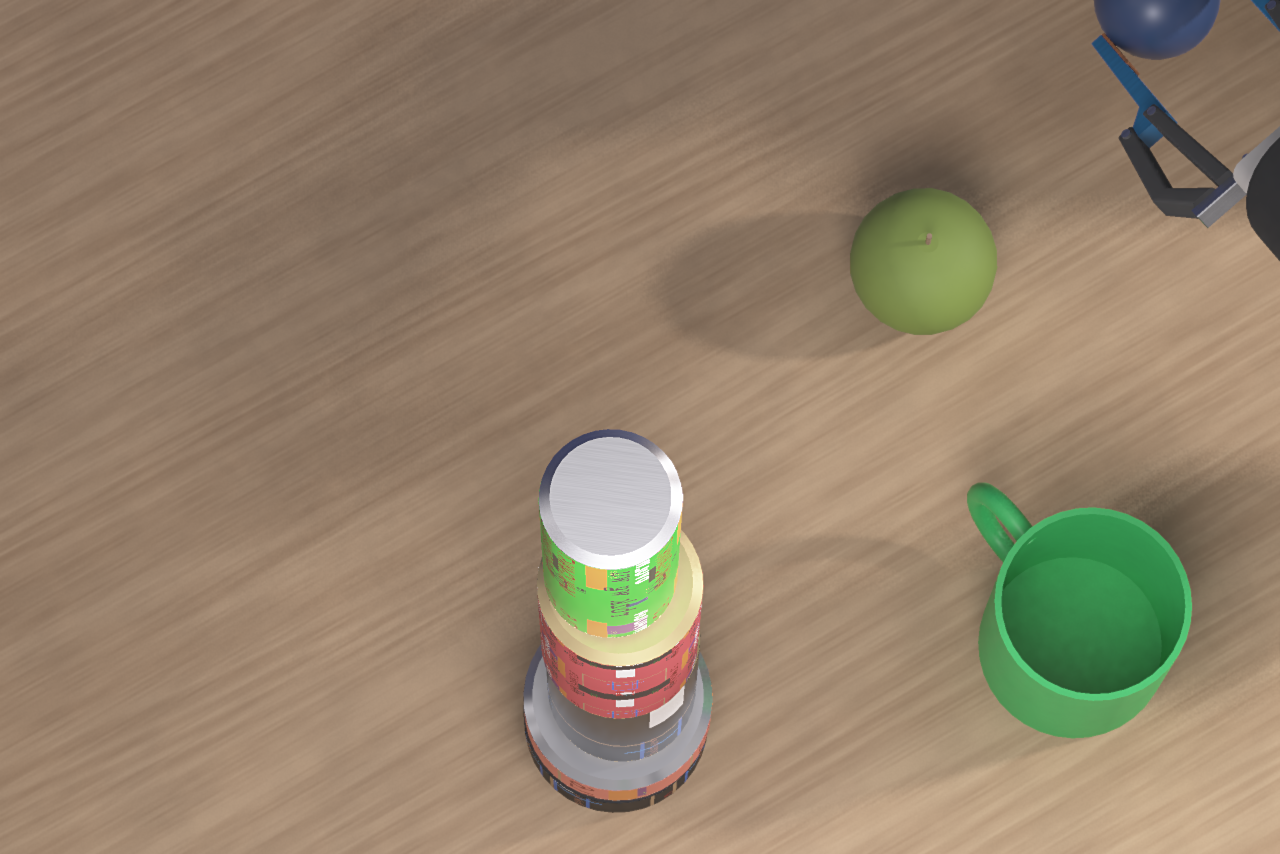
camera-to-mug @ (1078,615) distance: 2.10 m
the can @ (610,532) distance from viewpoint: 1.65 m
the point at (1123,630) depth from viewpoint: 2.10 m
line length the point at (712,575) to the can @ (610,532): 0.46 m
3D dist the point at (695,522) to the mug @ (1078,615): 0.18 m
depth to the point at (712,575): 2.11 m
